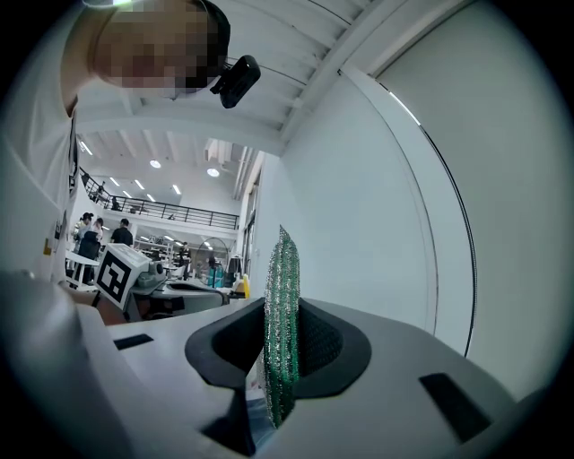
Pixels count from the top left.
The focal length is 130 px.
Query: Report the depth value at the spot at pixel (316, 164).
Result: 88.6 cm
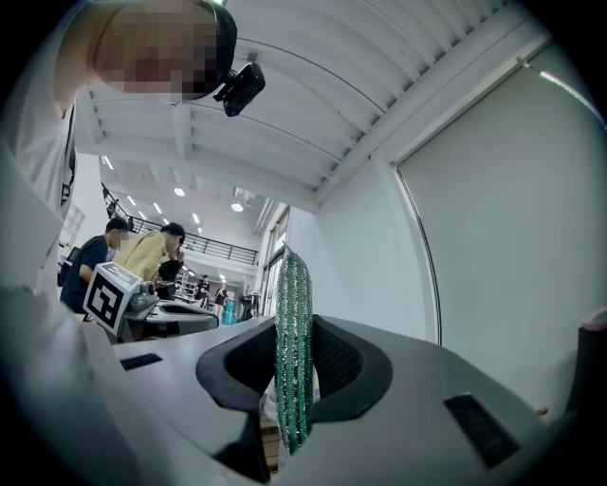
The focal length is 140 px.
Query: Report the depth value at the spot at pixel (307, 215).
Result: 236.3 cm
